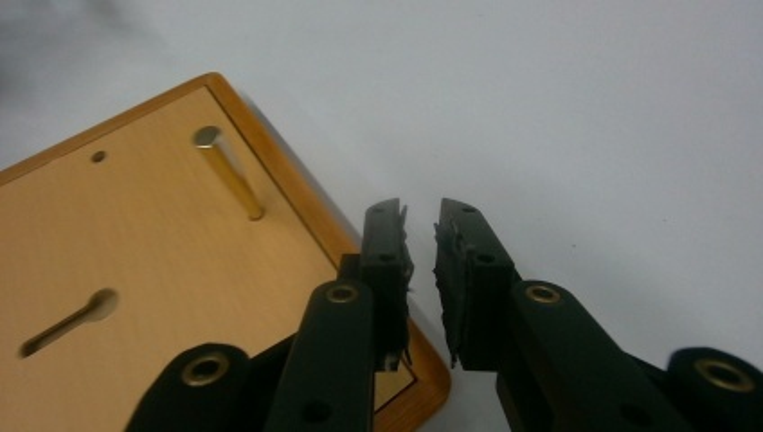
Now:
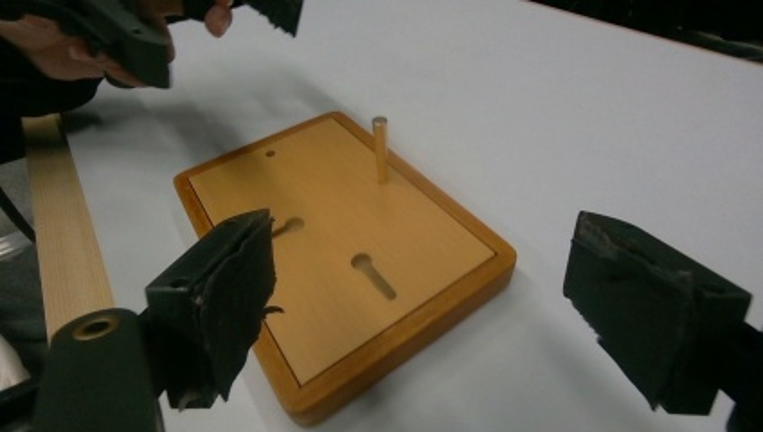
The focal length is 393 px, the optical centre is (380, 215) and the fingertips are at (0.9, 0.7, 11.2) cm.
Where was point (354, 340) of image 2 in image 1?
out of view
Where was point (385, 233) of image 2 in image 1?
[241, 323]
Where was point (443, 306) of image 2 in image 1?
out of view
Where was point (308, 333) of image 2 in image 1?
out of view
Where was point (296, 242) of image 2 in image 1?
[95, 337]
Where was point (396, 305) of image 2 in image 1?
out of view
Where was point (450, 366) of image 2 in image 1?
out of view
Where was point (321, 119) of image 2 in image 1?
[187, 89]
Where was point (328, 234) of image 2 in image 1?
[150, 326]
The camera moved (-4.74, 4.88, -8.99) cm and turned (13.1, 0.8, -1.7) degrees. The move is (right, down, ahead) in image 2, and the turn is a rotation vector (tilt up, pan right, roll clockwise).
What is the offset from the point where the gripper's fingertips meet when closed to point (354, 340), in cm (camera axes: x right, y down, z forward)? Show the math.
Match in image 1: out of view, so can't triangulate
Estimated depth: about 15.7 cm
Right of the camera = (x - centre x) * depth / focal length = (354 - 380) * 15.7 / 393 = -1.0 cm
Down from the camera = (y - centre y) * depth / focal length = (340 - 215) * 15.7 / 393 = 5.0 cm
Offset = (right, down, depth) - fingertips = (-1.0, 5.0, 15.7) - (0.9, 0.7, 11.2) = (-1.9, 4.3, 4.5) cm
Between the fingers? no
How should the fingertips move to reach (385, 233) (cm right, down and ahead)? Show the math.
Match in image 1: (241, 323)
Lens distortion: small
Corrected for the turn = (241, 323) rotated by (-13.1, -0.8, 1.7) degrees = (216, 424)
Parallax in y = 424 - 233 = 191 px
Pixels from centre = 424 - 215 = 209 px
Depth = (focal length * move down - pixels from centre * move ahead) / parallax = (393 * 4.88 - 209 * (-8.99)) / 191 = (1917.84 - (-1878.91)) / 191 = 3796.75 / 191 = 19.9 cm
Right of the camera = (x - centre x) * depth / focal length = (385 - 380) * 19.9 / 393 = 0.3 cm
Down from the camera = (y - centre y) * depth / focal length = (233 - 215) * 19.9 / 393 = 0.9 cm
Offset = (right, down, depth) - fingertips = (0.3, 0.9, 19.9) - (0.9, 0.7, 11.2) = (-0.6, 0.2, 8.7) cm
Between the fingers? no
